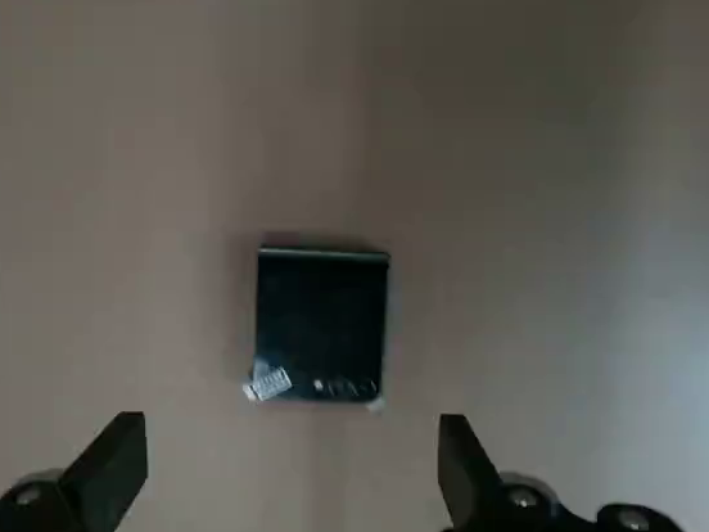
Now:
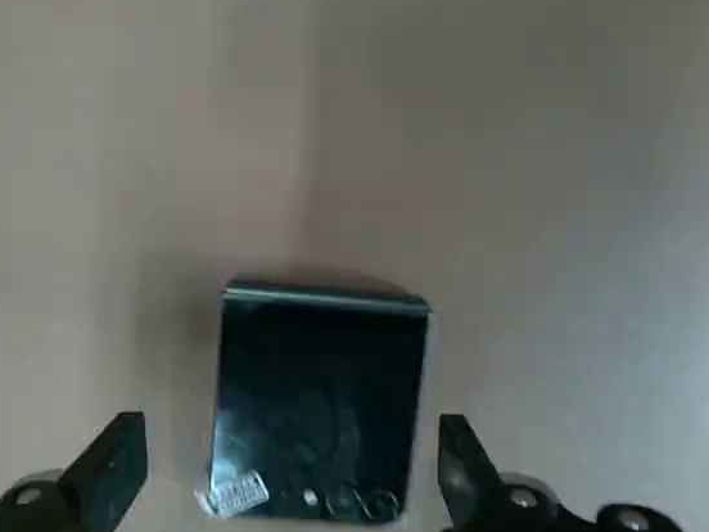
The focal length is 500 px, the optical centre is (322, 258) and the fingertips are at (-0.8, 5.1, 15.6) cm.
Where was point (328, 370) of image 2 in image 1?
[327, 300]
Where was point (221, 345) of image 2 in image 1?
[257, 285]
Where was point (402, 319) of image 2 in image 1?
[372, 265]
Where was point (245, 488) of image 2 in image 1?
[276, 379]
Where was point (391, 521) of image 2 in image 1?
[371, 398]
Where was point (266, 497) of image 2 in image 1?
[289, 385]
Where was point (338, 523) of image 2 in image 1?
[337, 401]
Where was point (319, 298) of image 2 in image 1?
[319, 253]
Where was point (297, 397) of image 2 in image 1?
[308, 319]
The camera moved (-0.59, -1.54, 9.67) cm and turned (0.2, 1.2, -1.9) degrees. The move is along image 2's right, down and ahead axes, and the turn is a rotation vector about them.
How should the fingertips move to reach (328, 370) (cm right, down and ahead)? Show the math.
In image 1: (327, 300)
Lens distortion: small
With the camera's turn undone = (327, 300) rotated by (-0.2, -1.2, 1.9) degrees = (315, 302)
Shift in y = 302 - 370 = -68 px
Pixels from centre = 302 - 258 = 44 px
Depth = (focal length × move down - pixels from centre × move ahead) / shift = (500 × (-1.54) - 44 × 9.67) / (-68) = (-770 - 425.48) / (-68) = -1195.48 / (-68) = 17.6 cm
Right of the camera = (x - centre x) × depth / focal length = (328 - 322) × 17.6 / 500 = 0.2 cm
Down from the camera = (y - centre y) × depth / focal length = (370 - 258) × 17.6 / 500 = 3.9 cm
From the fingertips = (right, down, depth) - fingertips = (0.2, 3.9, 17.6) - (-0.8, 5.1, 15.6) = (1.0, -1.2, 2.0) cm
Would closing now pinch that exact spot? no
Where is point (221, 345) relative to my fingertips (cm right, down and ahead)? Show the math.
In image 1: (257, 285)
Lens distortion: small
With the camera's turn undone = (257, 285) rotated by (-0.2, -1.2, 1.9) degrees = (245, 284)
Shift in y = 284 - 345 = -61 px
Pixels from centre = 284 - 258 = 26 px
Depth = (focal length × move down - pixels from centre × move ahead) / shift = (500 × (-1.54) - 26 × 9.67) / (-61) = (-770 - 251.42) / (-61) = -1021.42 / (-61) = 16.7 cm
Right of the camera = (x - centre x) × depth / focal length = (221 - 322) × 16.7 / 500 = -3.4 cm
Down from the camera = (y - centre y) × depth / focal length = (345 - 258) × 16.7 / 500 = 2.9 cm
From the fingertips = (right, down, depth) - fingertips = (-3.4, 2.9, 16.7) - (-0.8, 5.1, 15.6) = (-2.6, -2.2, 1.1) cm
Would closing now pinch that exact spot? no
